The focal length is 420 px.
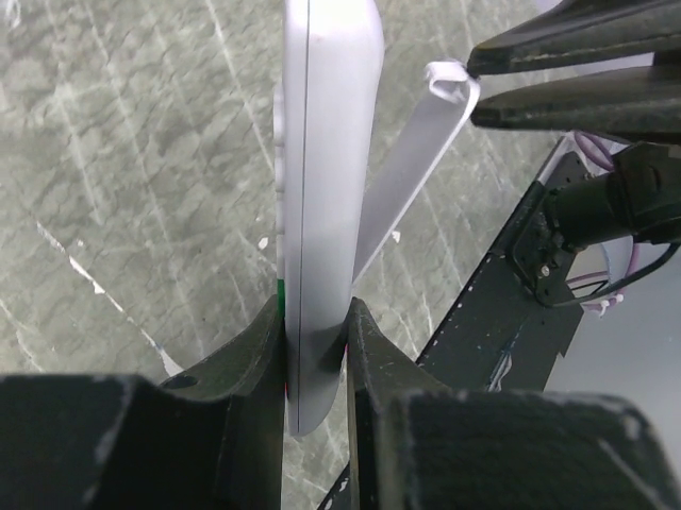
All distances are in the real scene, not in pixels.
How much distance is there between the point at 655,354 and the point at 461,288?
320 mm

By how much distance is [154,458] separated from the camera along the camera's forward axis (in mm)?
37

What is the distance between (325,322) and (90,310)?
14.9 cm

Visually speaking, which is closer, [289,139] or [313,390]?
[289,139]

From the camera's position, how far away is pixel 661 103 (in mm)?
82

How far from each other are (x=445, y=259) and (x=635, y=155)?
0.18 metres

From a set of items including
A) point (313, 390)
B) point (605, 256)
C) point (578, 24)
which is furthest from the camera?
point (605, 256)

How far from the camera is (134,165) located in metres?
0.23

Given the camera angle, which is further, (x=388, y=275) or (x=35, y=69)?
(x=388, y=275)

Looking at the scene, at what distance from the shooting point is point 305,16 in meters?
0.07

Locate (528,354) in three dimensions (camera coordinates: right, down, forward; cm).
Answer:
(16.4, 8.4, 35.8)

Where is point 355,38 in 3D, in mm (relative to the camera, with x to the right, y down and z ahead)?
(3, -36, 68)

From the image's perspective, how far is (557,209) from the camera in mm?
407

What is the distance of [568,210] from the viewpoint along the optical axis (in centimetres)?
39.6

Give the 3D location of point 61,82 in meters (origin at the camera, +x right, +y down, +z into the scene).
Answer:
(-0.147, -0.093, 0.217)

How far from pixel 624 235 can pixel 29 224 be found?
0.44 meters

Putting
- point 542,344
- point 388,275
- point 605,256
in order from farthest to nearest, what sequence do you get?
1. point 605,256
2. point 542,344
3. point 388,275

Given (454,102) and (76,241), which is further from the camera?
(76,241)

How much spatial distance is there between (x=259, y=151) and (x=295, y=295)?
0.622ft

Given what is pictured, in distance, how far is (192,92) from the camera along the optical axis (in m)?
0.26

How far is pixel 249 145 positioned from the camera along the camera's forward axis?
267mm

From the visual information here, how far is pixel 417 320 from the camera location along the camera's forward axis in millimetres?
308
